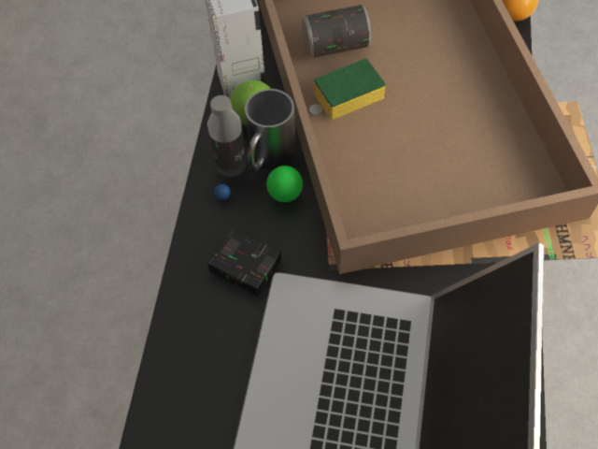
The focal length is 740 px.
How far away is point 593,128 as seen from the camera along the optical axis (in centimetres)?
217.4

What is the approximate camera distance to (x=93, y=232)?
2033 mm

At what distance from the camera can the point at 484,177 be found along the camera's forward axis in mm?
1185

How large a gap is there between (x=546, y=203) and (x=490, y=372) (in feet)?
1.014

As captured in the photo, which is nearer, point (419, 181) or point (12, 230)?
point (419, 181)

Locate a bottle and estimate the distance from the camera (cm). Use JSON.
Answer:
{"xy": [226, 137], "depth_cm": 111.4}

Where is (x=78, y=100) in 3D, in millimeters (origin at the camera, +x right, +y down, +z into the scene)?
(-686, -385, 2278)

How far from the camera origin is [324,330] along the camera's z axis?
1048 millimetres

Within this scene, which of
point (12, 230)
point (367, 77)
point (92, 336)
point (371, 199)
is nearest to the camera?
point (371, 199)

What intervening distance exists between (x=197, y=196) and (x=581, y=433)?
44.00 inches

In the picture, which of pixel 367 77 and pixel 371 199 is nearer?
pixel 371 199

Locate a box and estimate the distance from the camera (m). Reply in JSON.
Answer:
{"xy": [235, 41], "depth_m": 1.168}

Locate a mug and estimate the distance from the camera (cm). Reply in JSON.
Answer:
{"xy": [270, 138], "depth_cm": 113.3}

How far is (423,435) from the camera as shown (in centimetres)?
95.5

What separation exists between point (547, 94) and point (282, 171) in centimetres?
44.1

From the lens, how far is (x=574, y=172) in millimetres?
1133

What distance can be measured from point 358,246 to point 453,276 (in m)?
0.164

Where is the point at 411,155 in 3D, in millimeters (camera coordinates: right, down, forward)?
(185, -113, 1210)

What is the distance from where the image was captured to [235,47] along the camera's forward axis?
1.178m

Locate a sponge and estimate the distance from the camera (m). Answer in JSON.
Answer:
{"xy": [348, 88], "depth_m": 1.236}

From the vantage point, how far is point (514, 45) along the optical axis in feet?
4.080
